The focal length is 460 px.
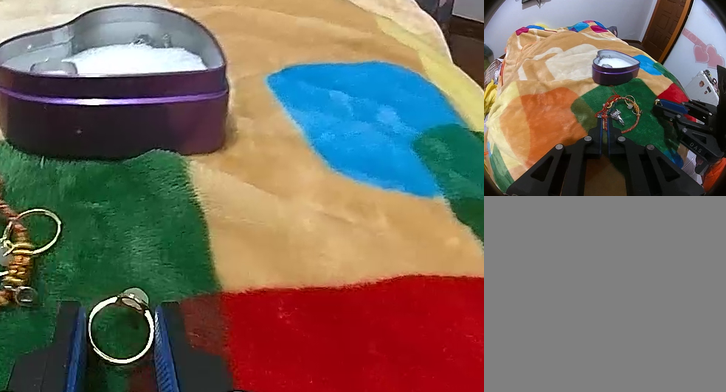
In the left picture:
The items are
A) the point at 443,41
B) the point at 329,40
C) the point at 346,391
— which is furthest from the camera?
the point at 443,41

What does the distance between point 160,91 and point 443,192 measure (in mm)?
121

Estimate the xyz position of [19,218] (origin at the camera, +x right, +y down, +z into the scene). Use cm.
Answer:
(-7.7, 0.8, 14.5)

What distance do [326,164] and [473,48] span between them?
1.78 metres

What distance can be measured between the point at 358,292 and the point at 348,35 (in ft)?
0.58

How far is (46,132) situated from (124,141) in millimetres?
31

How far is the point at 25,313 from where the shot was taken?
12.1cm

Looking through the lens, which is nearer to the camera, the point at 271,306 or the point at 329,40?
the point at 271,306

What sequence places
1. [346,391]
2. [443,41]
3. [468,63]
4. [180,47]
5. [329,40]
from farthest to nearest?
[468,63] → [443,41] → [329,40] → [180,47] → [346,391]

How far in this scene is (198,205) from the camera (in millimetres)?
152

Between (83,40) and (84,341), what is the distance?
0.16 metres

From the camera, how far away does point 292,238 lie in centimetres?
14.4

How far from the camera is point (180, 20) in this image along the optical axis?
0.21m

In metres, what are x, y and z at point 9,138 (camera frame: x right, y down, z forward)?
(-0.097, -0.025, 0.173)

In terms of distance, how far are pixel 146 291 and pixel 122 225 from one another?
2.7 cm

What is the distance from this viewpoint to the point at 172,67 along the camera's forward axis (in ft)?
0.65

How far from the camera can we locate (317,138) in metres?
0.19

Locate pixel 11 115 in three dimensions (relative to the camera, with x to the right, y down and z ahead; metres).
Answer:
(-0.090, -0.033, 0.162)

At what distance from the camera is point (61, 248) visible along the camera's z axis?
140 mm

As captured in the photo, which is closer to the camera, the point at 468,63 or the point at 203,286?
the point at 203,286

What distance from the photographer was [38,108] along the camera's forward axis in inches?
6.05

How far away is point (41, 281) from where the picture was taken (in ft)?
0.43

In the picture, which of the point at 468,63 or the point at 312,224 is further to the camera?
the point at 468,63
